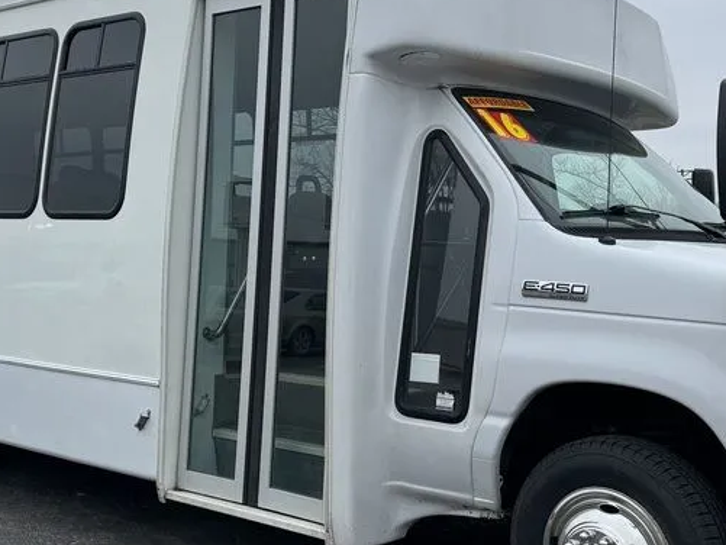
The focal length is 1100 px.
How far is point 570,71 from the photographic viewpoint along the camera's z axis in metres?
4.88

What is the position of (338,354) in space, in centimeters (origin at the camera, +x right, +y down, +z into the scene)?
(-10, 34, 455)

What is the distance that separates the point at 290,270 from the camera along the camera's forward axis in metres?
4.87

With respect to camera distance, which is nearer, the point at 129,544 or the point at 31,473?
the point at 129,544

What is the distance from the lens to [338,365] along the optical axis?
14.9ft

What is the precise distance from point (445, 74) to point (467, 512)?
182 cm

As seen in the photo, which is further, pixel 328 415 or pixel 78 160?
pixel 78 160

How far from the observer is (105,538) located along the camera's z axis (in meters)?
5.89

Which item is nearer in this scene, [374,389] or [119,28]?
[374,389]

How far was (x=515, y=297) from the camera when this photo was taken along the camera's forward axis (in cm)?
425

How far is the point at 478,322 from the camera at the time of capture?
4.38 m

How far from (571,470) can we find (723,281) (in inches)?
35.7

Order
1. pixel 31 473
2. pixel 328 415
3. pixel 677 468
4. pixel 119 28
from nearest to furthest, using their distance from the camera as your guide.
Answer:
pixel 677 468
pixel 328 415
pixel 119 28
pixel 31 473

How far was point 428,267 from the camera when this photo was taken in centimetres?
459

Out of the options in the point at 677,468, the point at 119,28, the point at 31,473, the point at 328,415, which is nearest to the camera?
the point at 677,468

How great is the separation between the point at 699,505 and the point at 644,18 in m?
2.77

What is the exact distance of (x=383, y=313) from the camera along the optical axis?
4587mm

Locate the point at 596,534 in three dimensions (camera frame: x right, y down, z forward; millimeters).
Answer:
(842, 942, 4007)

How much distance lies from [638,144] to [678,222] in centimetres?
82

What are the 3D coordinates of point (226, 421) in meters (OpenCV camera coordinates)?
(-0.63, 0.68, 5.11)

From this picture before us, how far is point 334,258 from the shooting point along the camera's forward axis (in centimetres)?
460

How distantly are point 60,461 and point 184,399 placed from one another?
3.18 m

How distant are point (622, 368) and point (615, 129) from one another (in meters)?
1.67
